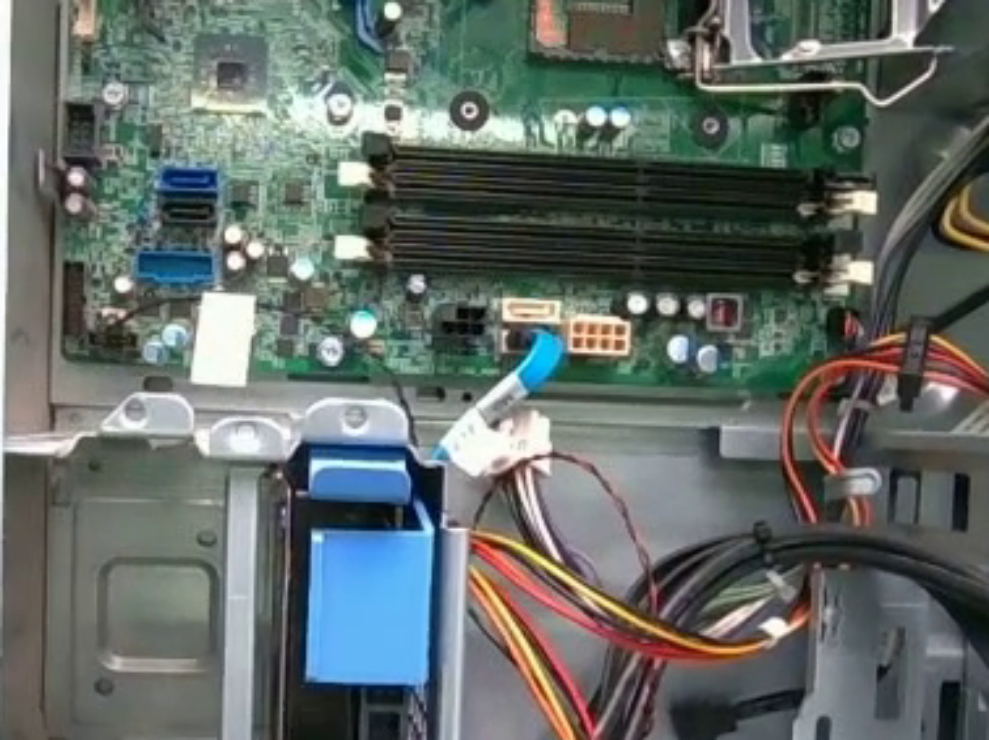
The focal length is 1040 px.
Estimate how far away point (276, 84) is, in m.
0.305
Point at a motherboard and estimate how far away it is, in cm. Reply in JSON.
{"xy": [380, 95], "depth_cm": 30.8}
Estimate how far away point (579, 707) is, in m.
0.264
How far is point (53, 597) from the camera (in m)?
0.323
